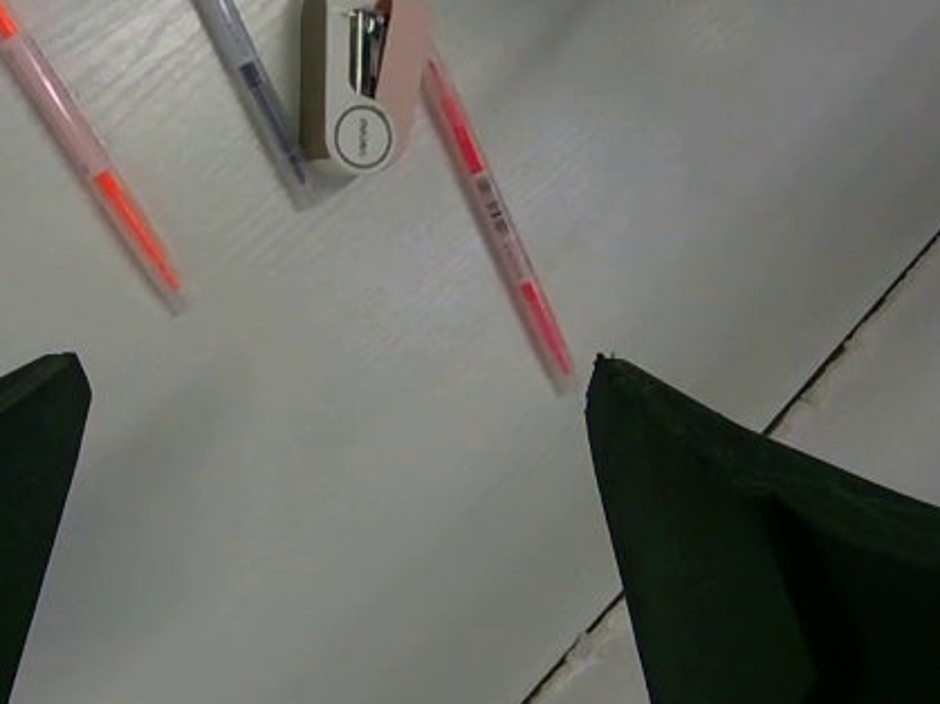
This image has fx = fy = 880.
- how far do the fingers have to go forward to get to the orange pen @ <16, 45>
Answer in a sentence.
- Projected onto the approach axis, the distance from the fingertips to the orange pen @ <16, 45> comes to 14.5 centimeters.
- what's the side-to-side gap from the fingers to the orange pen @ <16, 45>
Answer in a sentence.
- Compared with the fingertips, the orange pen @ <16, 45> sits off to the side by 10.0 centimeters left.
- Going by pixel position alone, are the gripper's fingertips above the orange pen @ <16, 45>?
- No.
